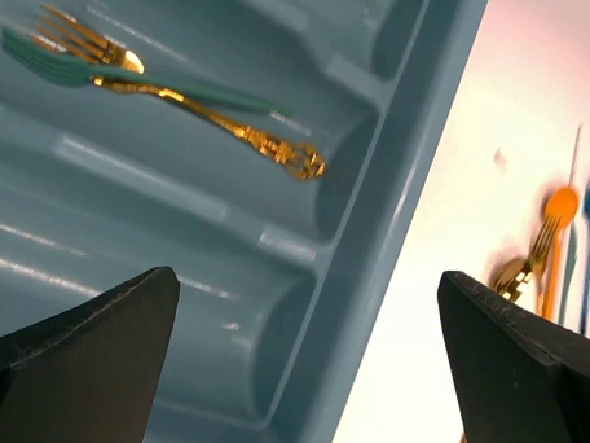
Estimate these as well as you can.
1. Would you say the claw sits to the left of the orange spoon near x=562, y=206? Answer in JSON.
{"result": true}
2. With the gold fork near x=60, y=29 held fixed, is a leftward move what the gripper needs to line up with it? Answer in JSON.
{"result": true}
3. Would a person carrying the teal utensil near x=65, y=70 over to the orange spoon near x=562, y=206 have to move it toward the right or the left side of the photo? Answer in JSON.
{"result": "right"}
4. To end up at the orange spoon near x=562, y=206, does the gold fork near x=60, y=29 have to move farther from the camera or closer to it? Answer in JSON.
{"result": "farther"}
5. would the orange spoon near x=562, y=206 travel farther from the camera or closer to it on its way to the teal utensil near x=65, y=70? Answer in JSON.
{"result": "closer"}
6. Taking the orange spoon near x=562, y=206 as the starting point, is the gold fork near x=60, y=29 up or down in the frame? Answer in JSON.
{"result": "up"}
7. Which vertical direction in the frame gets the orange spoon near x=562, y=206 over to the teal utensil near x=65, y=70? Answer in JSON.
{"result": "up"}
